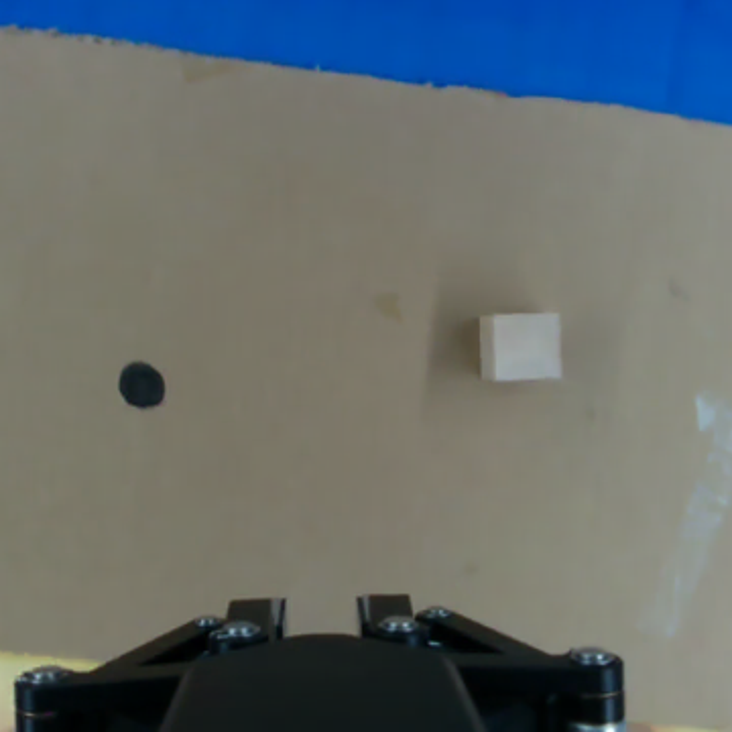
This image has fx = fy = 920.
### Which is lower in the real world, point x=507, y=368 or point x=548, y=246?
Point x=548, y=246 is lower.

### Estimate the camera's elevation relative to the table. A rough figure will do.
The camera is at 44 centimeters.

